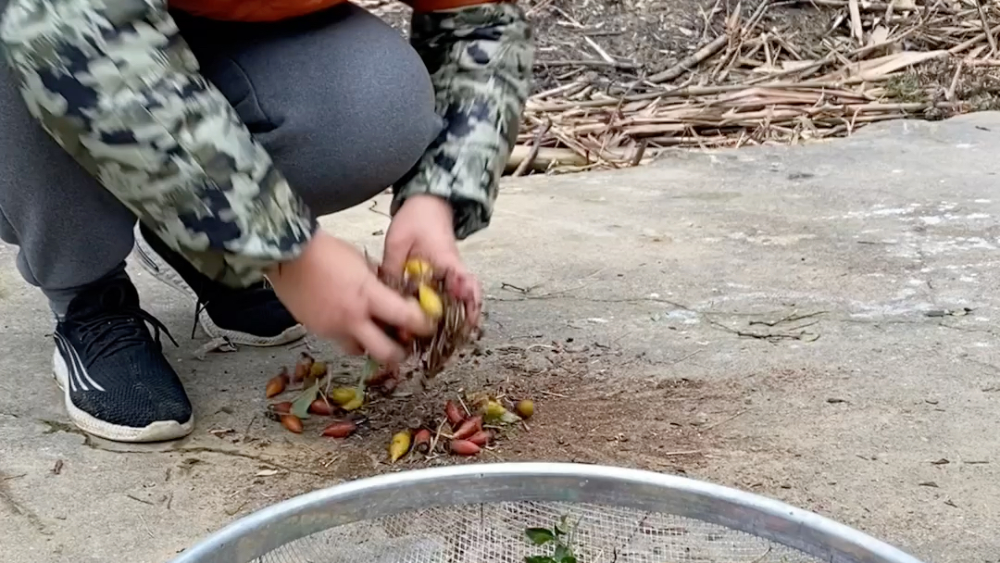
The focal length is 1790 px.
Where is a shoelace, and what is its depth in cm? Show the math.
Location: (121, 331)
Edges: (84, 335), (165, 325)
Size in pixels = √((165 − 84)² + (335 − 325)²) = 82 px
True size ≈ 7.8 cm
Depth = focal length × true size ÷ size in pixels = 1790 × 7.8 ÷ 82 = 170.3 cm
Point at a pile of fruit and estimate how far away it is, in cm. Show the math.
Location: (386, 381)
Edges: (268, 397), (530, 401)
Size in pixels = √((530 − 268)² + (401 − 397)²) = 262 px
True size ≈ 23.8 cm
Depth = focal length × true size ÷ size in pixels = 1790 × 23.8 ÷ 262 = 162.6 cm
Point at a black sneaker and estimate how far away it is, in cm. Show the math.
Location: (221, 299)
Edges: (135, 247), (293, 341)
Size in pixels = √((293 − 135)² + (341 − 247)²) = 184 px
True size ≈ 18.9 cm
Depth = focal length × true size ÷ size in pixels = 1790 × 18.9 ÷ 184 = 183.9 cm
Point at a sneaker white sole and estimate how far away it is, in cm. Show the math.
Location: (203, 317)
Edges: (135, 253), (279, 345)
Size in pixels = √((279 − 135)² + (345 − 253)²) = 171 px
True size ≈ 18.1 cm
Depth = focal length × true size ÷ size in pixels = 1790 × 18.1 ÷ 171 = 189.5 cm
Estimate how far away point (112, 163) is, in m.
1.25
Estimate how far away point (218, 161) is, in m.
1.25
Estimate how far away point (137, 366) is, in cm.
168.3
